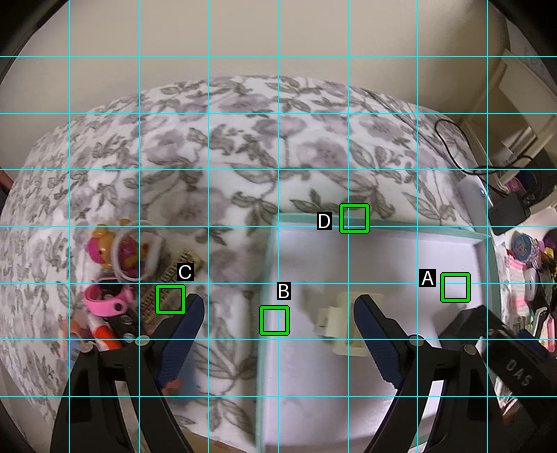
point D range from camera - 0.177 meters.
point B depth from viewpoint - 0.172 meters.
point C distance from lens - 0.165 meters.
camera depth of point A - 0.183 meters.
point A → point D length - 0.162 meters.
